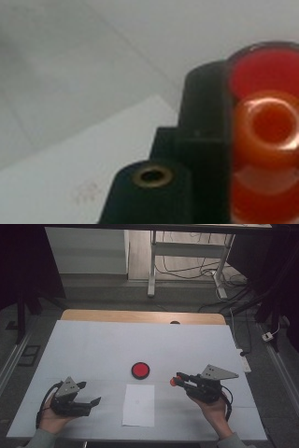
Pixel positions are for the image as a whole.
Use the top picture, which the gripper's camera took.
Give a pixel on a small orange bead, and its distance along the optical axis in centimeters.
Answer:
[271, 130], 9.5 centimeters

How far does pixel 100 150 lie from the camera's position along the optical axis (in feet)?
0.924

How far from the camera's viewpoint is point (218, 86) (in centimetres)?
9.4

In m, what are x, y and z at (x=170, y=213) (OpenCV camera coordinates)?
(0.003, 0.013, 0.065)

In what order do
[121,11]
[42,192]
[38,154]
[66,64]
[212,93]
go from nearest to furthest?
1. [212,93]
2. [42,192]
3. [38,154]
4. [66,64]
5. [121,11]

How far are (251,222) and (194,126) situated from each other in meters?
0.031

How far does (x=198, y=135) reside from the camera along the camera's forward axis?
0.254 ft

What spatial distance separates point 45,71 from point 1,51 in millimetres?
53

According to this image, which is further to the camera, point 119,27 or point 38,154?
point 119,27

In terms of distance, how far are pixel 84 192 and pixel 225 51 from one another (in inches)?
5.31

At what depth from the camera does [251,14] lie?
352 millimetres

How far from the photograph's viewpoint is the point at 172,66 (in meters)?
0.325

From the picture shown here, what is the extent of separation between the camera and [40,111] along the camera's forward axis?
0.320m

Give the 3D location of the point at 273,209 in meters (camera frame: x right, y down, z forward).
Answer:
(0.026, 0.020, 0.097)

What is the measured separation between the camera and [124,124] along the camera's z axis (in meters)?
0.294

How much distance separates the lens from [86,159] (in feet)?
0.916

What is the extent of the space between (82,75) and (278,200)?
25.5 cm

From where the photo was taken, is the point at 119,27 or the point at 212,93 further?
the point at 119,27
